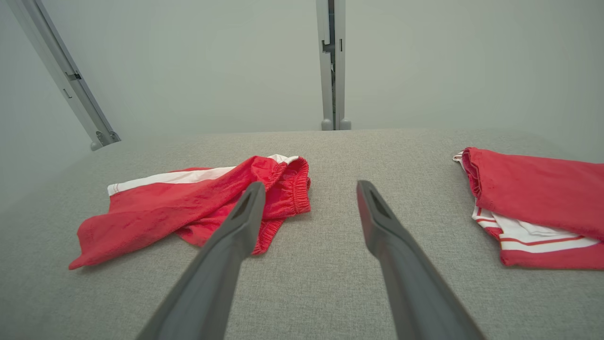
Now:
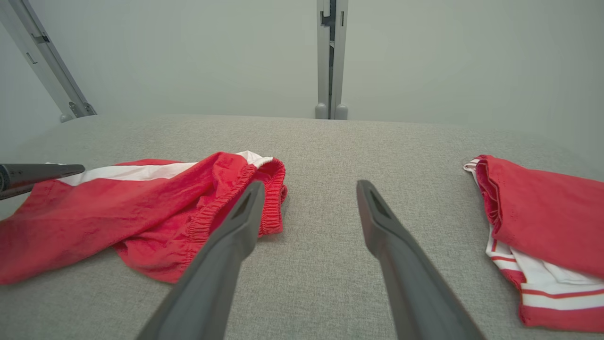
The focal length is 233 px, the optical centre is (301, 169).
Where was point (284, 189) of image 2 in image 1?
[308, 180]
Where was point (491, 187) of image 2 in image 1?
[473, 169]
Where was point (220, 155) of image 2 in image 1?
[255, 158]
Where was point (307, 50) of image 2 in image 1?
[312, 73]
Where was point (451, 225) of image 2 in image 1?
[444, 201]
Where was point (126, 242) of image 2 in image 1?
[189, 227]
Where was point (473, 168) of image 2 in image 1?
[460, 158]
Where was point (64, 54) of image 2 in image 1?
[93, 89]
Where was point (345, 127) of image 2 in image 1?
[351, 134]
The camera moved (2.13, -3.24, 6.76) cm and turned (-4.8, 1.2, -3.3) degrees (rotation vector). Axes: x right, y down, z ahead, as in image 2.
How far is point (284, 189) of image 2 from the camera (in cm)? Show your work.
Same point in image 1: (308, 180)
Lens distortion: small
Corrected for the turn = (308, 180) rotated by (4.8, -1.2, 3.3) degrees = (303, 161)
Parallax in y = 161 − 189 = -28 px
Pixels from centre = 161 − 169 = -8 px
Depth = (focal length × move down − pixels from centre × move ahead) / parallax = (233 × (-3.24) − (-8) × 6.76) / (-28) = (-754.92 − (-54.08)) / (-28) = -700.84 / (-28) = 25.0 cm
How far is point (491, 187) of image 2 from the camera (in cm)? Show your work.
Same point in image 1: (473, 169)
Lens distortion: small
Corrected for the turn = (473, 169) rotated by (4.8, -1.2, 3.3) degrees = (466, 159)
Parallax in y = 159 − 187 = -28 px
Pixels from centre = 159 − 169 = -10 px
Depth = (focal length × move down − pixels from centre × move ahead) / parallax = (233 × (-3.24) − (-10) × 6.76) / (-28) = (-754.92 − (-67.6)) / (-28) = -687.32 / (-28) = 24.5 cm
